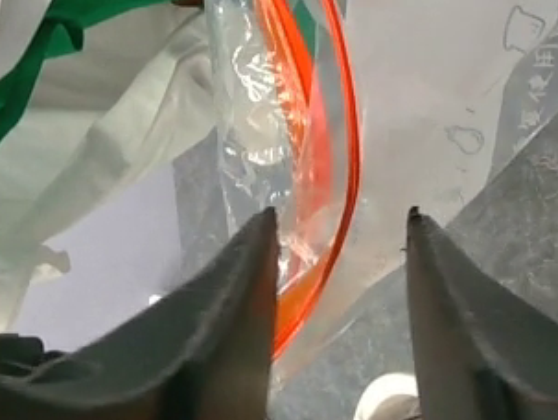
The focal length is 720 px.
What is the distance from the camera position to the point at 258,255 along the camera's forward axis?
11.8 centimetres

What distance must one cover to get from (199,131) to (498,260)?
29.9 cm

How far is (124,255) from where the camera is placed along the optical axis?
101.4 centimetres

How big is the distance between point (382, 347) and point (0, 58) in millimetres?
313

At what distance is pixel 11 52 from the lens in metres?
0.400

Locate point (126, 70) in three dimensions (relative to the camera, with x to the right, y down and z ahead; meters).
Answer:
(-0.145, -0.134, 0.696)

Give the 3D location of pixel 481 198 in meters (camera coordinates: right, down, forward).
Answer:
(0.114, -0.007, 0.398)

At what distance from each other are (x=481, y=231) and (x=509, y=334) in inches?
13.05

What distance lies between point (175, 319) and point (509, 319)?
4.1cm

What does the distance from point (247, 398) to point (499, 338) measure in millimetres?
33

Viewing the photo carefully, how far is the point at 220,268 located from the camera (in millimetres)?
112

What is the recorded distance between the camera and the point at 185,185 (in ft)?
2.977

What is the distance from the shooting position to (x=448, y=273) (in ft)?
0.342

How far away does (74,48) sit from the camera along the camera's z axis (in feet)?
1.514

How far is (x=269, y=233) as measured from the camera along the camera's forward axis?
0.425 ft

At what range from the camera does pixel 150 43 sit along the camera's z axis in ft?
2.329

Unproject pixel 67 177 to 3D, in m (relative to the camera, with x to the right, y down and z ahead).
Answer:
(-0.160, -0.026, 0.566)
